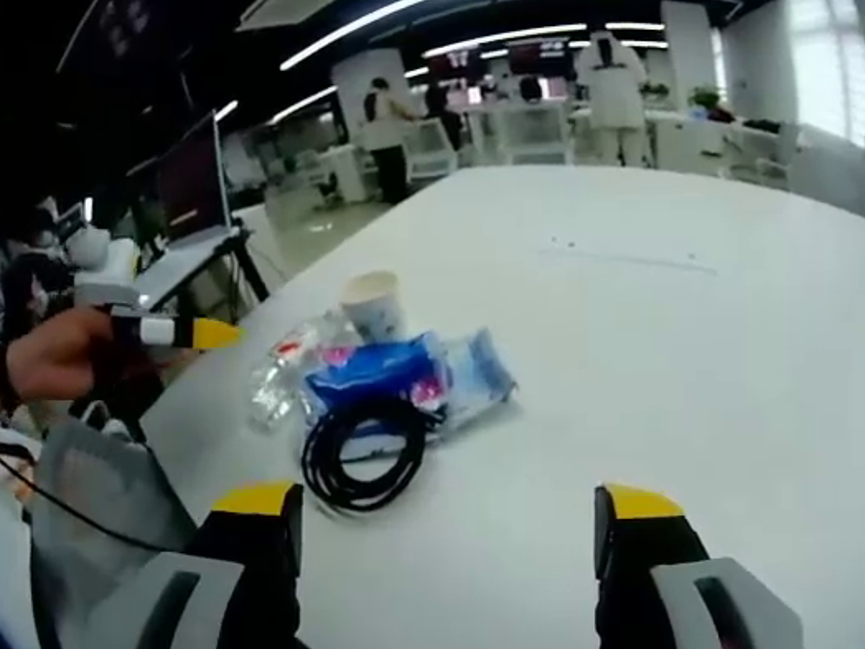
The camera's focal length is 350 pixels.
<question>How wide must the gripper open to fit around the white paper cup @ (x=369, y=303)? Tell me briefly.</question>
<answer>Something like 5.8cm.</answer>
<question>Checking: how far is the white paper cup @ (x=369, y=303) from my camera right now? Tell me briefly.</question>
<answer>Depth: 35.4cm.</answer>
